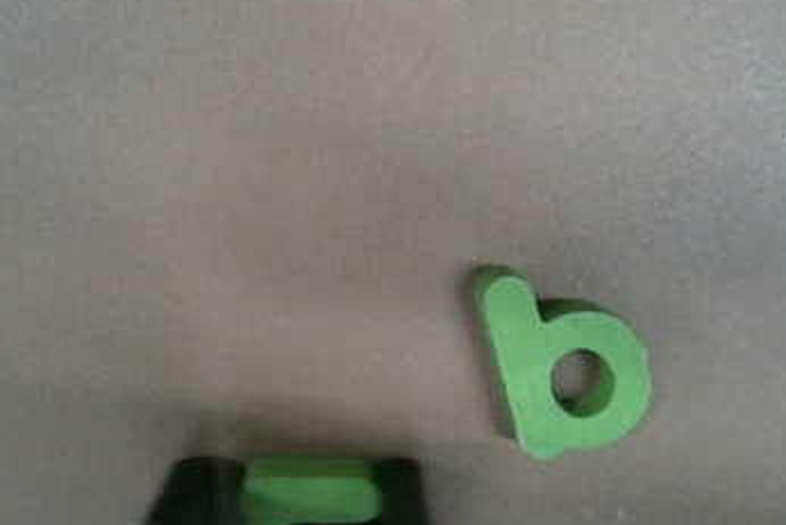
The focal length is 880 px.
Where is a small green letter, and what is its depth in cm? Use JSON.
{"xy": [530, 337], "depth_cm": 14.2}
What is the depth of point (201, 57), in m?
0.143
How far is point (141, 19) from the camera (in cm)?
14.2
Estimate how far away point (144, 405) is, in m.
0.153
